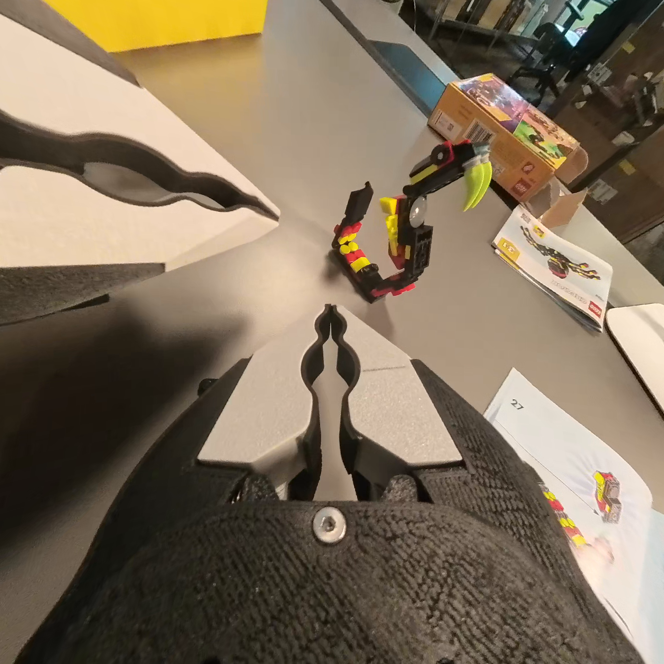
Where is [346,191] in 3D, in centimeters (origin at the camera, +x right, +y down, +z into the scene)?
(1.3, -12.7, 25.1)

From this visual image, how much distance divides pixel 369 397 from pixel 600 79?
4098 millimetres

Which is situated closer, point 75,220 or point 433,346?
point 75,220

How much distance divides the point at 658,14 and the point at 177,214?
4.218 m

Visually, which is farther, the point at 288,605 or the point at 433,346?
the point at 433,346

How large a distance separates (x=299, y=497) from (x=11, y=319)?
4.98 inches

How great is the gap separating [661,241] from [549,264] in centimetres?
347.6

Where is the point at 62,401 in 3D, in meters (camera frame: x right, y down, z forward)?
(-0.121, 0.031, 0.125)

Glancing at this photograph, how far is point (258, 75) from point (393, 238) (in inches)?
10.27

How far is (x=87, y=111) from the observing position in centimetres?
7.9

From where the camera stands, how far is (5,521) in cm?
10.5

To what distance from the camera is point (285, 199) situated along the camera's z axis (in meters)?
0.222

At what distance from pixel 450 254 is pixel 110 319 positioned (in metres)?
0.263

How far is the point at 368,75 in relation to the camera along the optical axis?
0.360 metres

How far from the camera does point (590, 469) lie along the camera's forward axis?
0.631 ft

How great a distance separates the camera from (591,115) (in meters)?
1.887

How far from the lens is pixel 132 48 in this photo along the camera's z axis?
23.0 cm

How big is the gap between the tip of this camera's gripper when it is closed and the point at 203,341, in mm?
74

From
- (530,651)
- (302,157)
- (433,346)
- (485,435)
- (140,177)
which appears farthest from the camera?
(302,157)

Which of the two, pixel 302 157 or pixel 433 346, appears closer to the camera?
pixel 433 346

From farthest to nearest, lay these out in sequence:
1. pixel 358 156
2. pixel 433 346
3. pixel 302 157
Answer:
pixel 358 156 → pixel 302 157 → pixel 433 346

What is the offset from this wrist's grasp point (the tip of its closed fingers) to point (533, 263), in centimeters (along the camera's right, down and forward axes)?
(21.5, -6.0, 14.3)

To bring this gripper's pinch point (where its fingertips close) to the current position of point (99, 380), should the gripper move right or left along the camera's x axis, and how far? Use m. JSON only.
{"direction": "left", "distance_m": 0.110}

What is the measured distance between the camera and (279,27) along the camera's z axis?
0.337 m

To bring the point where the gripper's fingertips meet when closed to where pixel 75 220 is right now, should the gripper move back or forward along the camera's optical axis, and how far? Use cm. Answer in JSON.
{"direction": "back", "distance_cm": 7.6}

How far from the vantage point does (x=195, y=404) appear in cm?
7.9

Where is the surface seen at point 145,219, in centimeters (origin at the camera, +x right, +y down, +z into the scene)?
(-6.0, -3.6, 8.9)
